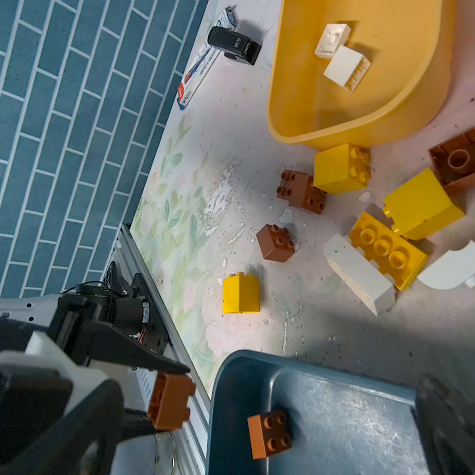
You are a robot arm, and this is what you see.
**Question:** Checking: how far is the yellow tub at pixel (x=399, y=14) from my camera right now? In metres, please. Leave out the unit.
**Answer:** 0.289

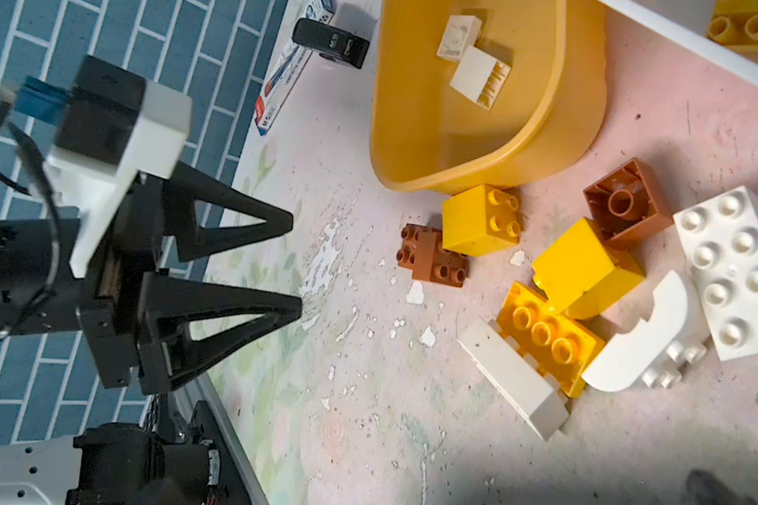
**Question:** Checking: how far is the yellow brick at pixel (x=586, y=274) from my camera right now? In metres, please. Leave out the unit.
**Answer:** 0.250

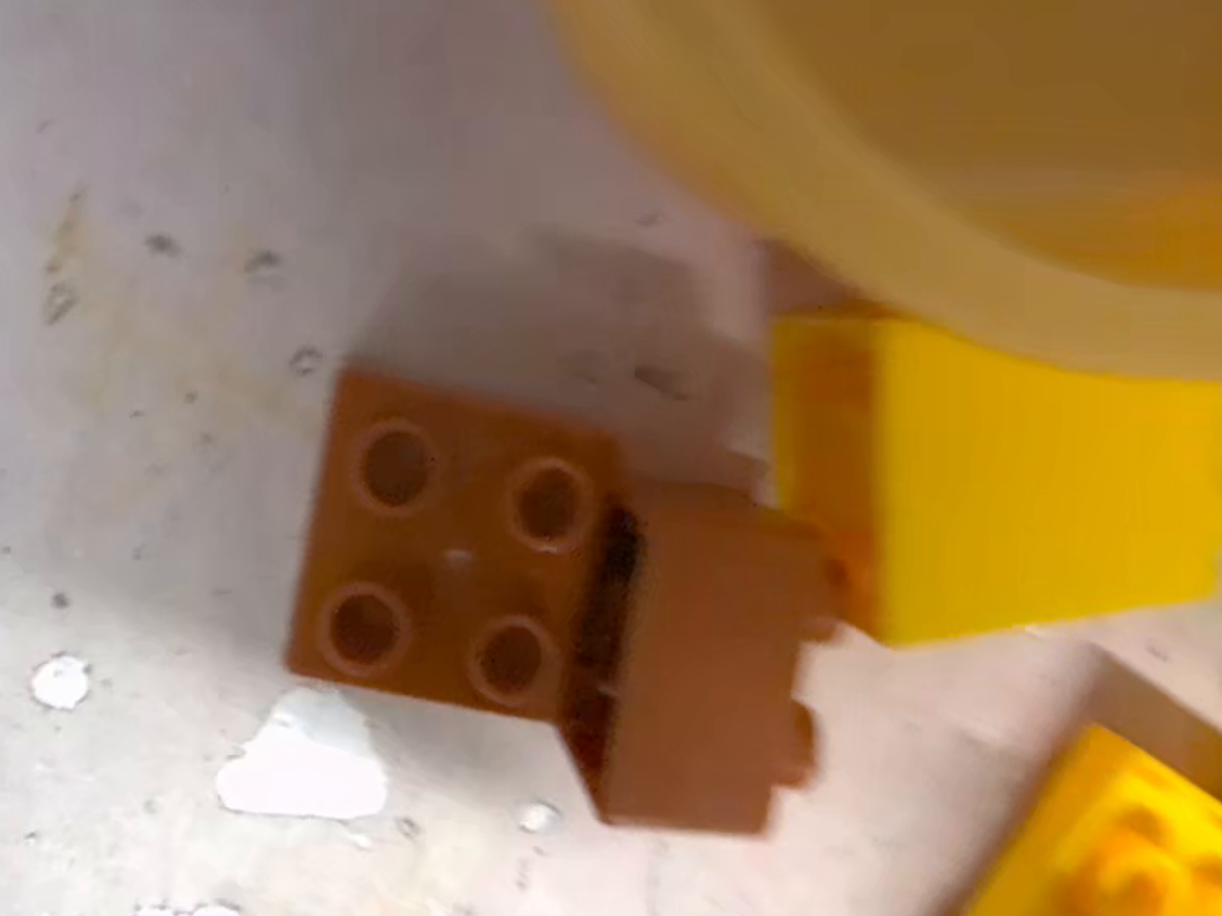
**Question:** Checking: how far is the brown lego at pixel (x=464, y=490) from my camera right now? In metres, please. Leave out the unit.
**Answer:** 0.115

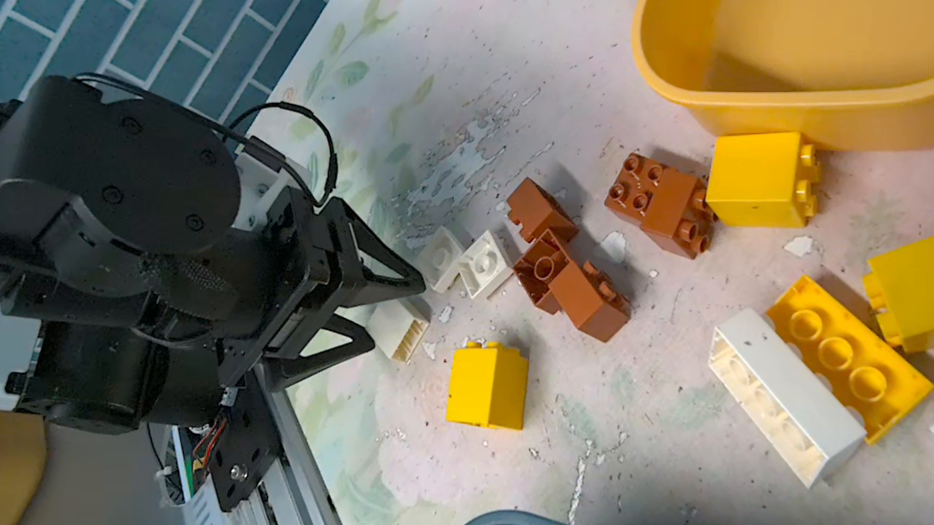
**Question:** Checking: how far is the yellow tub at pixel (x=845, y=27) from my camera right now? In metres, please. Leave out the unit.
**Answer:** 0.291

